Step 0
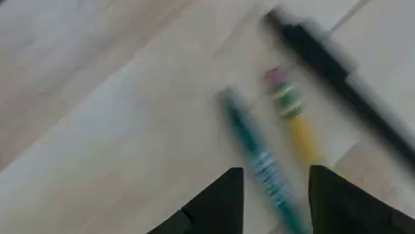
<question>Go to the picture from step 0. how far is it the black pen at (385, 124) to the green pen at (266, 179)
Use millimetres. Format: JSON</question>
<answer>{"estimate_mm": 56}</answer>
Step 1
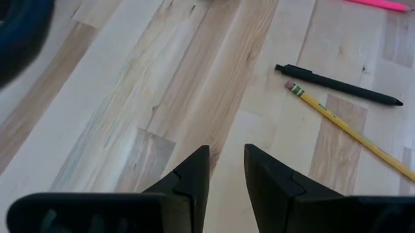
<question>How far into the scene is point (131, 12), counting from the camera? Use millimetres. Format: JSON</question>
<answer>{"estimate_mm": 243}</answer>
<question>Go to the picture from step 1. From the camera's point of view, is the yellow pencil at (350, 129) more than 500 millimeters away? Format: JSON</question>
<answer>{"estimate": false}</answer>
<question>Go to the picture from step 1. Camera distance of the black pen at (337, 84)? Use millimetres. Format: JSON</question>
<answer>{"estimate_mm": 227}</answer>
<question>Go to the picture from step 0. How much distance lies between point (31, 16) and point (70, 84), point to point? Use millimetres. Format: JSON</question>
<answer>{"estimate_mm": 26}</answer>
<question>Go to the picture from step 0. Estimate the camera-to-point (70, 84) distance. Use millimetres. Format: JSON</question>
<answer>{"estimate_mm": 128}</answer>
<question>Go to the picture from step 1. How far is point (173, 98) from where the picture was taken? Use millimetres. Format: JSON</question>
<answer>{"estimate_mm": 217}</answer>
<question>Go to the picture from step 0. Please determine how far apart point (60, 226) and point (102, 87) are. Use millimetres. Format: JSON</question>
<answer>{"estimate_mm": 52}</answer>
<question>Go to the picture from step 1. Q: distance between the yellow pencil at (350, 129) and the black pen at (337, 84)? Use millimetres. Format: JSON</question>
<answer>{"estimate_mm": 51}</answer>
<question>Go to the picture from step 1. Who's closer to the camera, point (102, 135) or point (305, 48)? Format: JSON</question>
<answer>{"estimate": "point (102, 135)"}</answer>
